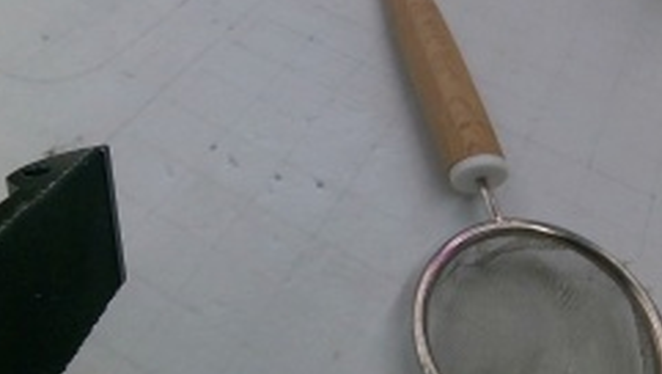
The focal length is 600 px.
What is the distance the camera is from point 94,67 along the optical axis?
22.2 cm

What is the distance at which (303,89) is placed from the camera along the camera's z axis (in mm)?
226

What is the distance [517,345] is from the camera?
175 millimetres

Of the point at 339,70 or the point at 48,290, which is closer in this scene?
the point at 48,290

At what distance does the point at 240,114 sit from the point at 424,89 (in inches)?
2.64

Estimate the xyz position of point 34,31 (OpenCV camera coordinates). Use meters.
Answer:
(-0.115, -0.060, 0.229)

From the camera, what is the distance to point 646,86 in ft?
0.809

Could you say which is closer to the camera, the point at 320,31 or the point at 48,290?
the point at 48,290

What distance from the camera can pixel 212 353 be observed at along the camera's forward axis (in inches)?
6.54

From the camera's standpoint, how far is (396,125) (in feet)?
0.721

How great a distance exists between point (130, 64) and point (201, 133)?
4.4cm

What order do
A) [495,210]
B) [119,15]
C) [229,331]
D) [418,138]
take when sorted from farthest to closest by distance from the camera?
[119,15] > [418,138] > [495,210] > [229,331]

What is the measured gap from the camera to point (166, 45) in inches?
9.12

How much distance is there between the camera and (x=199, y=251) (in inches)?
7.19

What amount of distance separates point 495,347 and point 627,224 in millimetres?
71

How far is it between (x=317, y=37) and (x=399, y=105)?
1.88 inches

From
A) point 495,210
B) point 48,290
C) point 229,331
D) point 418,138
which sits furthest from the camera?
point 418,138

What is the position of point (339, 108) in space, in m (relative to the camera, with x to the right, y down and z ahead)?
(0.003, -0.030, 0.222)

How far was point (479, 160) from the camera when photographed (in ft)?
0.619

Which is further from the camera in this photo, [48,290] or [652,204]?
[652,204]

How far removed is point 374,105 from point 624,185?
0.096 meters

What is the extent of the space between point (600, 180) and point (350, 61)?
105 millimetres

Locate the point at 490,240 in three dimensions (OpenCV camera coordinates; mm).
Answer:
(50, 17, 188)
